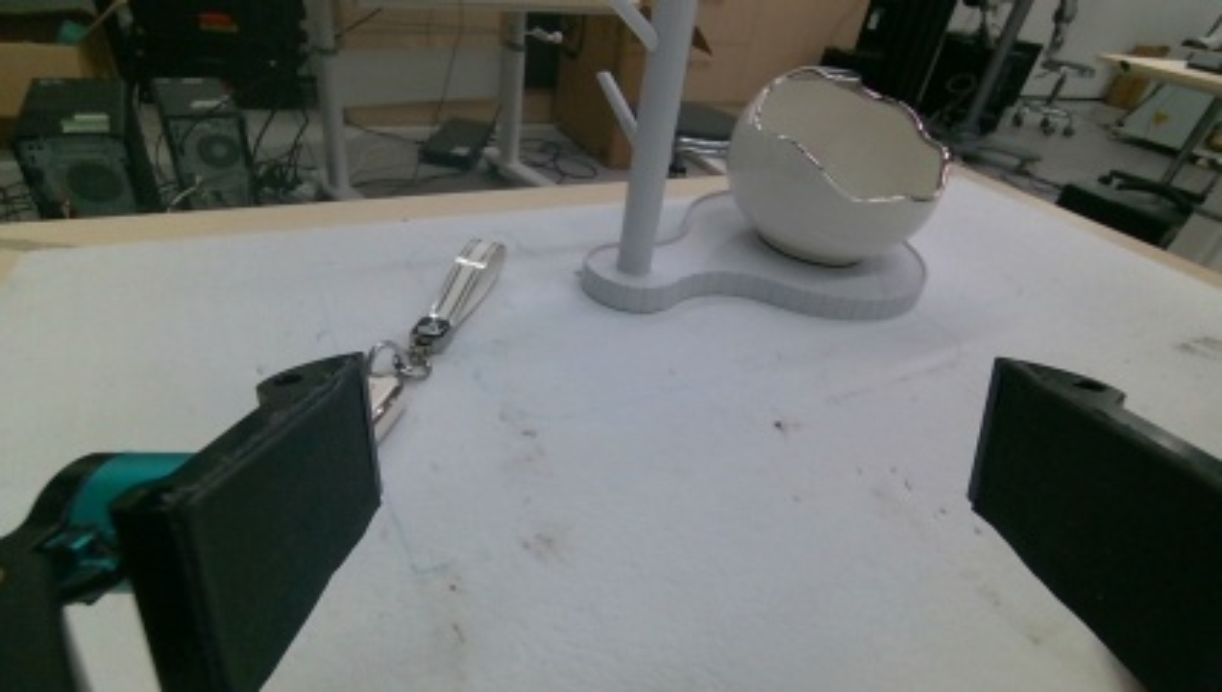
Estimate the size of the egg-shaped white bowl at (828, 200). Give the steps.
Physical size ≈ 12.7 cm
Opposite edges: (757, 95), (904, 241)
Size in the image = √((904 - 757)² + (241 - 95)²) = 207 px
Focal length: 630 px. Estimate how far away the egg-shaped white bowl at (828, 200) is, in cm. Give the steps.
Distance from the camera = focal length × physical size / size in the image = 630 × 12.7 / 207 = 38.7 cm
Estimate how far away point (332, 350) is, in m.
0.288
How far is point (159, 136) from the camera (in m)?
1.511
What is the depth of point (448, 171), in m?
2.179
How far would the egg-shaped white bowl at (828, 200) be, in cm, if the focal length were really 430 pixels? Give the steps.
Distance from the camera = focal length × physical size / size in the image = 430 × 12.7 / 207 = 26.4 cm
